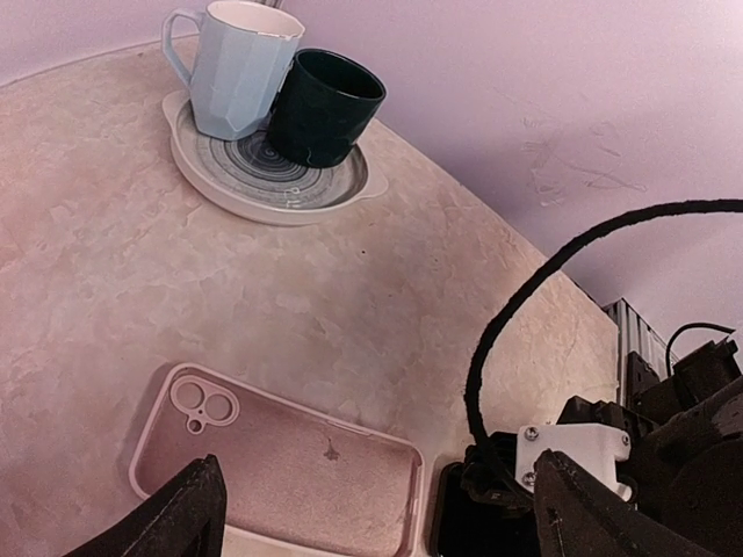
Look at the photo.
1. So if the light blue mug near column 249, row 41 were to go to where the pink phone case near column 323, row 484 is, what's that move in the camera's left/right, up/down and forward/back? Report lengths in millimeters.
Right 61 millimetres, down 291 millimetres, back 37 millimetres
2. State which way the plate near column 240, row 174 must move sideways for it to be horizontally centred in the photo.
Right
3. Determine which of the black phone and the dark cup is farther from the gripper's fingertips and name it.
The dark cup
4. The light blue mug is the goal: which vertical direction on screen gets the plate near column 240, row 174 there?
Up
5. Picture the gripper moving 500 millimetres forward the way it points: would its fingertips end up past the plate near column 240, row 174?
Yes
